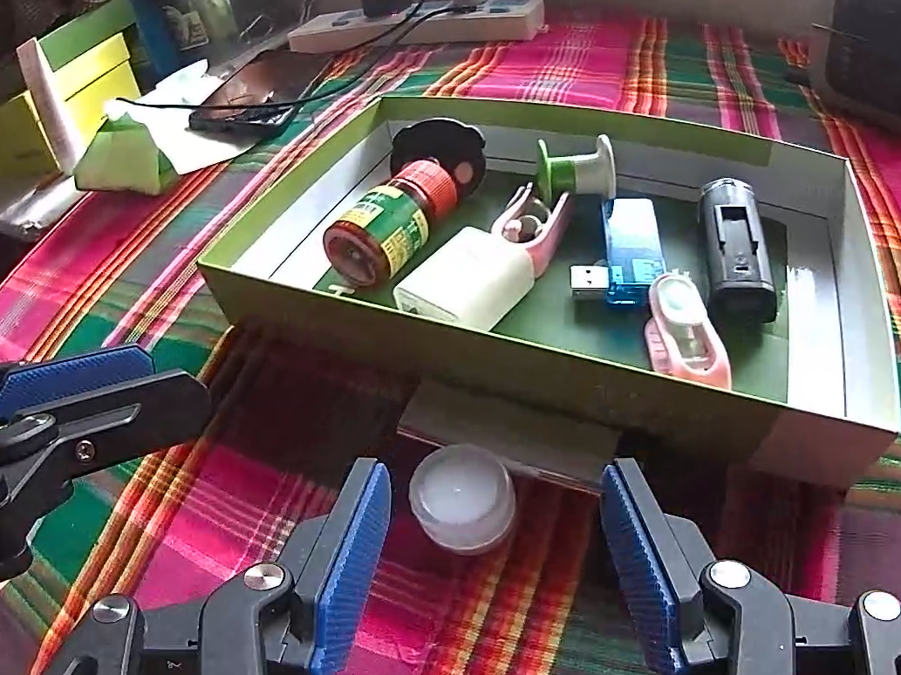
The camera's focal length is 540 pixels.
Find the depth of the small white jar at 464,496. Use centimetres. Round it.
It's roughly 13 cm from the lens.
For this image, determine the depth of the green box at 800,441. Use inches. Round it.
Close to 5 in.
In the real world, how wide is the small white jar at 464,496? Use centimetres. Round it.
Something like 3 cm.
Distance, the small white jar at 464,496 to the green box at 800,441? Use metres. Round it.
Roughly 0.09 m in a straight line.
